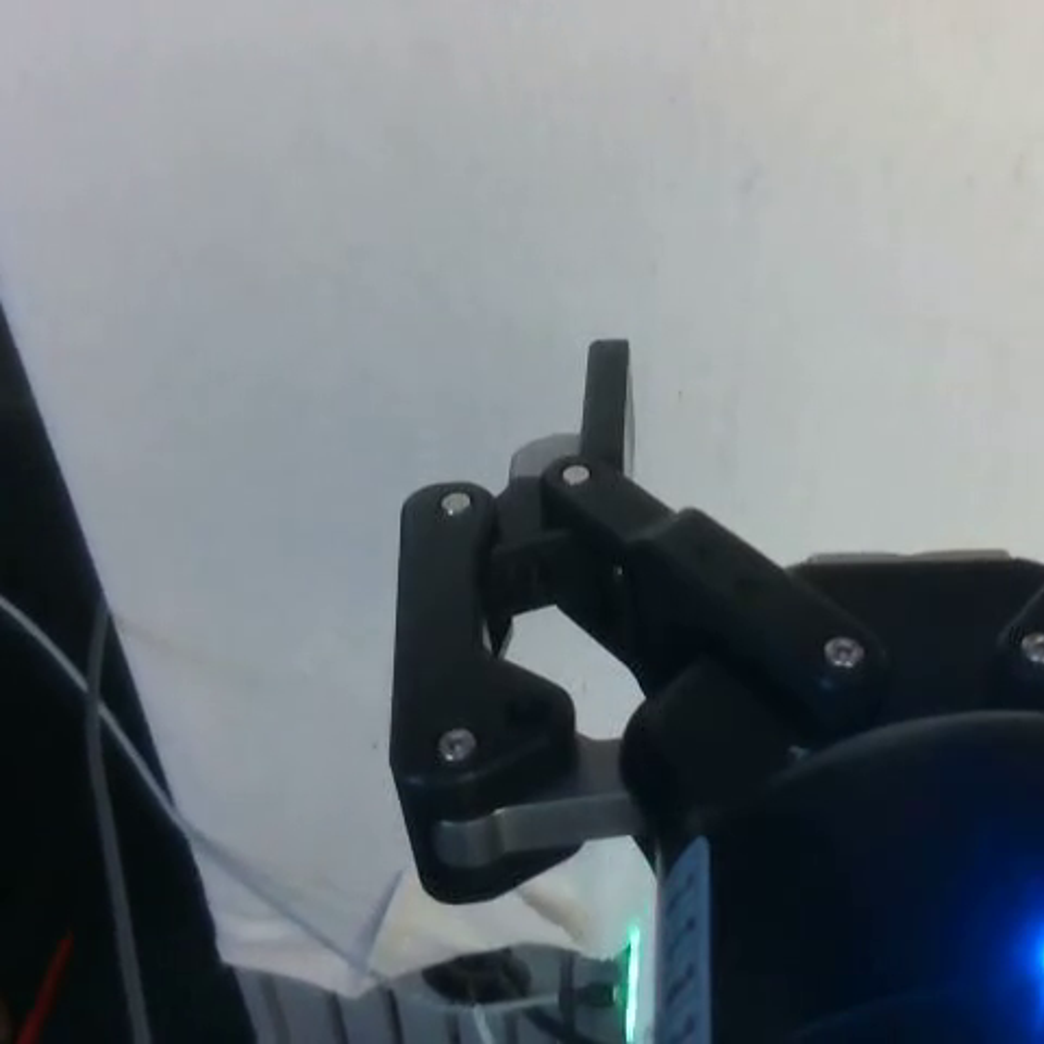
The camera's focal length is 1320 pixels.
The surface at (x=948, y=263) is 0 mm above the table.
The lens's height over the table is 465 mm.
